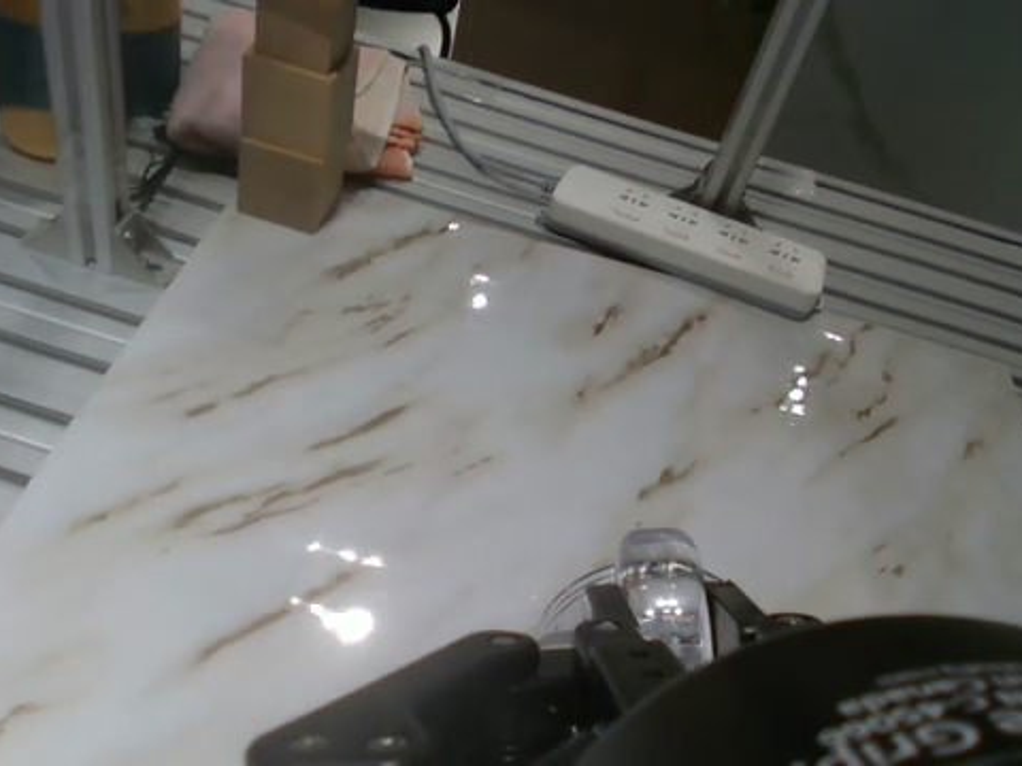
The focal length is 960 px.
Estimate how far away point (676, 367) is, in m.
0.67
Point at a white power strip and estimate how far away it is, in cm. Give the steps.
Location: (614, 213)
Endpoints: (554, 191), (820, 288)
Apparent size = √((820 − 554)² + (288 − 191)²) = 283 px
Physical size ≈ 21.9 cm
Distance from the camera = focal length × physical size / apparent size = 960 × 21.9 / 283 = 74.3 cm
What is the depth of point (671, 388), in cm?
65.3
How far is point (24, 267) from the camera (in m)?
0.61
